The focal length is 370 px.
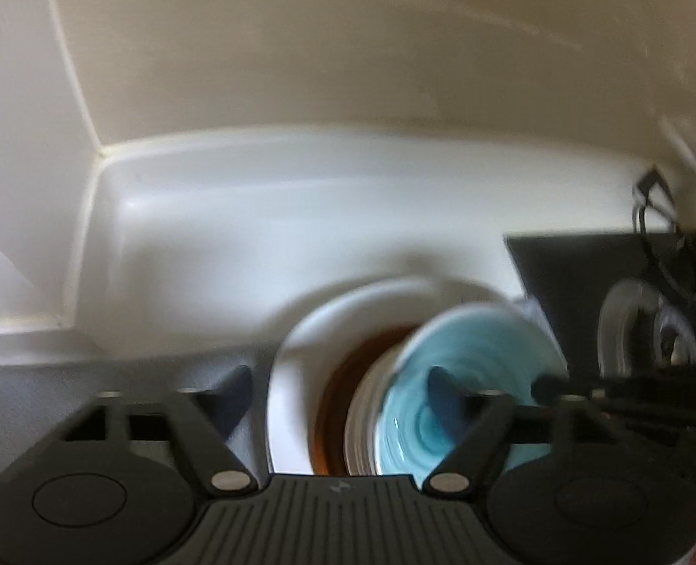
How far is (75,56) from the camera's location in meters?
0.16

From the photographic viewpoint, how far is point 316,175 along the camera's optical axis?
319 mm

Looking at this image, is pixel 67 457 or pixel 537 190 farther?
pixel 537 190

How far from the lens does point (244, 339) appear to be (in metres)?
0.25

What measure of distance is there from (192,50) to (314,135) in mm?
122

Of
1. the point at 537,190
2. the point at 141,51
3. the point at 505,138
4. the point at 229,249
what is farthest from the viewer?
the point at 537,190

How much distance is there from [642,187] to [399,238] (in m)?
0.43

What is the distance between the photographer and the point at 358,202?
322 mm

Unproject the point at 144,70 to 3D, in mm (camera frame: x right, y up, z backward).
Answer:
(-142, 149, -198)

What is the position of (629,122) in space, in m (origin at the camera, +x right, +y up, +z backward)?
(0.344, 0.195, -0.321)

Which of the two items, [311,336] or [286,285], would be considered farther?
[286,285]

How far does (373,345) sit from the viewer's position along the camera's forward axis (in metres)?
0.23

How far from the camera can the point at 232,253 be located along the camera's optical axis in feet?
0.92

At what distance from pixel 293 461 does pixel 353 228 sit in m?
0.19

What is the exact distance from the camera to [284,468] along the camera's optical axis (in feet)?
0.60

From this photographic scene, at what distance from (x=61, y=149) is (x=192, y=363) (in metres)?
0.17

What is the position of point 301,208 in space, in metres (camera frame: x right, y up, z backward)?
(-0.040, 0.064, -0.310)

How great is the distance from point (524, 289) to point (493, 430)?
10.45 inches

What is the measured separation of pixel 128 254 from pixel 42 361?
0.374ft

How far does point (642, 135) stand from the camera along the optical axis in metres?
0.34

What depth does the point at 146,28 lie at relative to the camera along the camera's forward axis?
17.0 cm

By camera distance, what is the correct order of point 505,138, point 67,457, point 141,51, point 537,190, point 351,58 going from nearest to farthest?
point 67,457 → point 141,51 → point 351,58 → point 505,138 → point 537,190
